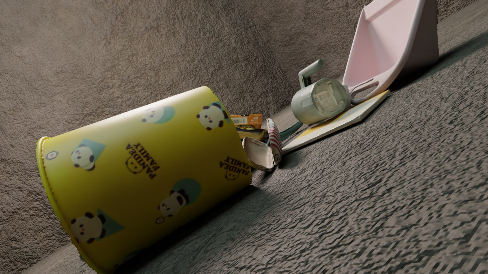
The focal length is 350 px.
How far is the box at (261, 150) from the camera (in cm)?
63.5
